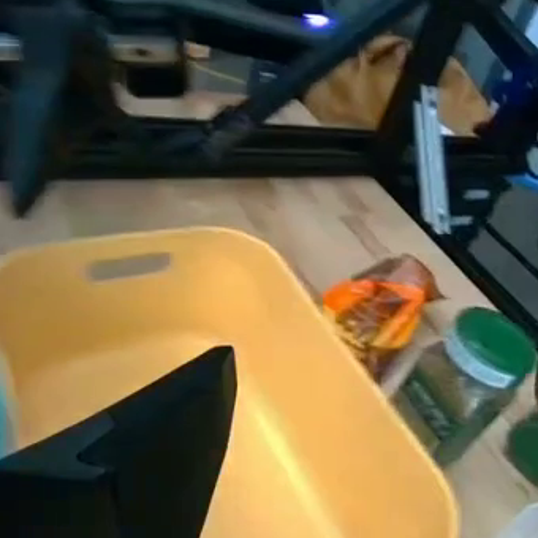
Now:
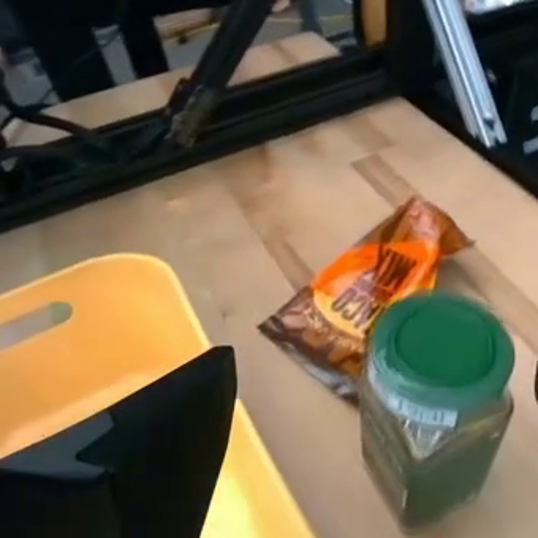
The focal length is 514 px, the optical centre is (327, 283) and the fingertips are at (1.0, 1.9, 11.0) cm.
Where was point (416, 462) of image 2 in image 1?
[462, 416]
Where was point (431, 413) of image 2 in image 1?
[495, 376]
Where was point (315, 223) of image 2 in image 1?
[313, 254]
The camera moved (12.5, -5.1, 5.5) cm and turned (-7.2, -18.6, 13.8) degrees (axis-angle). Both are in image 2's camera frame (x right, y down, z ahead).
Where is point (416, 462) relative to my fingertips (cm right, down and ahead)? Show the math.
In image 1: (462, 416)
Lens distortion: small
With the camera's turn undone = (462, 416) rotated by (7.2, 18.6, -13.8) degrees = (684, 302)
Shift in x = 684 − 416 = 268 px
Pixels from centre = 684 − 327 = 357 px
Depth = (focal length × move right − pixels from centre × move ahead) / shift = (514 × 12.5 − 357 × 5.5) / 268 = (6425 − 1963.5) / 268 = 4461.5 / 268 = 16.6 cm
Right of the camera = (x − centre x) × depth / focal length = (416 − 327) × 16.6 / 514 = 2.9 cm
Down from the camera = (y − centre y) × depth / focal length = (462 − 283) × 16.6 / 514 = 5.8 cm
From the fingertips = (right, down, depth) − fingertips = (2.9, 5.8, 16.6) − (1.0, 1.9, 11.0) = (1.9, 3.9, 5.6) cm
Would closing now pinch that exact spot? no
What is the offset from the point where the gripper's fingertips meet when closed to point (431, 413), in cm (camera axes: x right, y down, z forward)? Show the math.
In image 1: (495, 376)
Lens distortion: small
With the camera's turn undone = (495, 376) rotated by (7.2, 18.6, -13.8) degrees = (719, 249)
Shift in x = 719 − 431 = 288 px
Pixels from centre = 719 − 327 = 392 px
Depth = (focal length × move right − pixels from centre × move ahead) / shift = (514 × 12.5 − 392 × 5.5) / 288 = (6425 − 2156) / 288 = 4269 / 288 = 14.8 cm
Right of the camera = (x − centre x) × depth / focal length = (431 − 327) × 14.8 / 514 = 3.0 cm
Down from the camera = (y − centre y) × depth / focal length = (413 − 283) × 14.8 / 514 = 3.7 cm
From the fingertips = (right, down, depth) − fingertips = (3.0, 3.7, 14.8) − (1.0, 1.9, 11.0) = (2.0, 1.8, 3.8) cm
Would closing now pinch that exact spot? no
